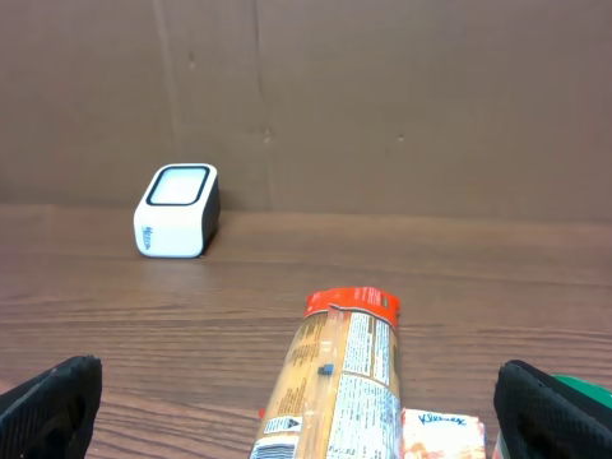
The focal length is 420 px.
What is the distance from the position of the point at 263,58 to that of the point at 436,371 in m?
0.455

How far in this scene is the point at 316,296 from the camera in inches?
15.02

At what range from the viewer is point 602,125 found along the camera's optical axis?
530mm

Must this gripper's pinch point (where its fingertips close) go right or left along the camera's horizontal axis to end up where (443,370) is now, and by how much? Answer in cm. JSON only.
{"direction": "right", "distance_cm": 11.4}

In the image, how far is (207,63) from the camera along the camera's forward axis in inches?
23.10

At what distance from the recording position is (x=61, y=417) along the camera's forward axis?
80mm

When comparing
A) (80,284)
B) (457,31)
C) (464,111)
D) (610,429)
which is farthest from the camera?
(464,111)

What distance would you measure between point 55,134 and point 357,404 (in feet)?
2.237

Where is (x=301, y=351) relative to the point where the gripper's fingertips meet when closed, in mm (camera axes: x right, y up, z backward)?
(-2, -54, -207)

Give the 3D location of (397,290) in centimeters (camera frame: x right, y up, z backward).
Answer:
(9.8, -6.5, -44.5)

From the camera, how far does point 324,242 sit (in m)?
0.550

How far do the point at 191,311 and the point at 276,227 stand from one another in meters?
0.211

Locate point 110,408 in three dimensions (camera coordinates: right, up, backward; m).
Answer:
(-0.151, -0.138, -0.314)

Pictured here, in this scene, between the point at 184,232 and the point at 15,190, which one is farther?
the point at 15,190

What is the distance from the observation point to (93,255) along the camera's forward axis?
0.543 meters

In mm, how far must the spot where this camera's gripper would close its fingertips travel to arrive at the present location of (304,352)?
212

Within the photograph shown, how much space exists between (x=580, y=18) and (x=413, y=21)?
191mm

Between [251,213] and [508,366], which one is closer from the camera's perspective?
[508,366]

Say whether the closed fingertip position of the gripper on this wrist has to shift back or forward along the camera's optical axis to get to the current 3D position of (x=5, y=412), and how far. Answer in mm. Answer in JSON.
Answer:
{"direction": "back", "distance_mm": 29}

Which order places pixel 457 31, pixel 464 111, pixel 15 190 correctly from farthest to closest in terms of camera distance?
pixel 15 190 > pixel 464 111 > pixel 457 31

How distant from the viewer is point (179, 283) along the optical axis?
0.473 m

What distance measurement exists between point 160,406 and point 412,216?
1.425 ft

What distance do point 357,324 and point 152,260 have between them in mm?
311

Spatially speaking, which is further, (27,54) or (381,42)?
(27,54)

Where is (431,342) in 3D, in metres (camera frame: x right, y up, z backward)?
(0.112, -0.101, -0.370)

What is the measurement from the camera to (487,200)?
1.962ft

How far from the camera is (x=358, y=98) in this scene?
22.47 inches
